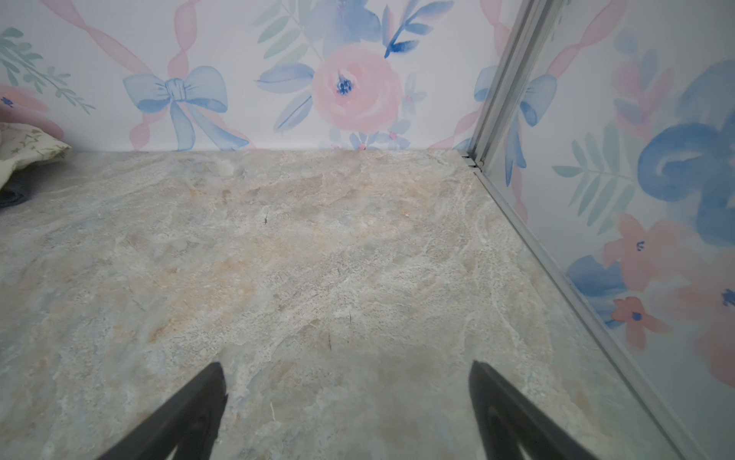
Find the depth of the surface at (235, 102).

Seen from the camera, the surface at (235, 102) lies at a depth of 404 millimeters.

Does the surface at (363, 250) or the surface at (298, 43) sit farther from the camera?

Between the surface at (363, 250) and the surface at (298, 43), the one lying at greater depth is the surface at (298, 43).

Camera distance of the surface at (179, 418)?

The surface at (179, 418) lies at roughly 69 millimeters from the camera.

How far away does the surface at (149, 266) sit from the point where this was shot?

Along the camera's viewing axis, the surface at (149, 266) is 262 millimeters out.

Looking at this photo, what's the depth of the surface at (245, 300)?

Looking through the camera, the surface at (245, 300) is about 241 millimeters away.

